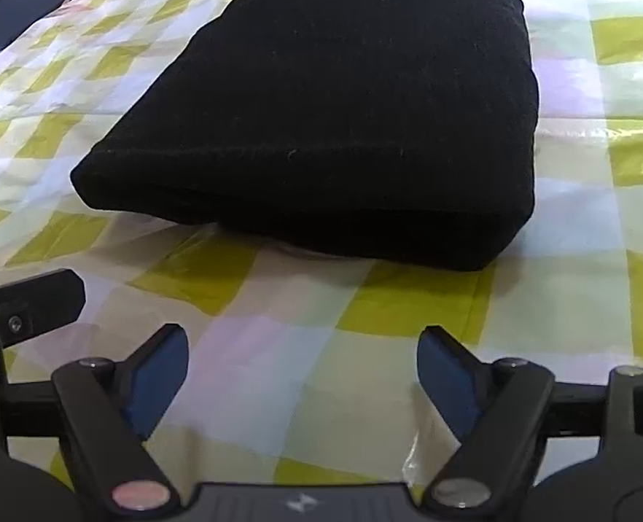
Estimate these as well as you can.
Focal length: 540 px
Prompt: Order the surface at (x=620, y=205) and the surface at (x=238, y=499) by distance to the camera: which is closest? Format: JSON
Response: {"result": "surface at (x=238, y=499)"}

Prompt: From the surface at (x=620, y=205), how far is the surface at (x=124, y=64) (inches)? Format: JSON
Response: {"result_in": 17.1}

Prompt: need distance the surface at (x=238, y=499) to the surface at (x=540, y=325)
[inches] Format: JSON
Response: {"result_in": 5.6}

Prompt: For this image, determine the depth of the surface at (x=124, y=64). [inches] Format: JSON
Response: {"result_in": 18.2}

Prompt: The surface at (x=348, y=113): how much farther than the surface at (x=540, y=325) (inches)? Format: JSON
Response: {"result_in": 2.9}

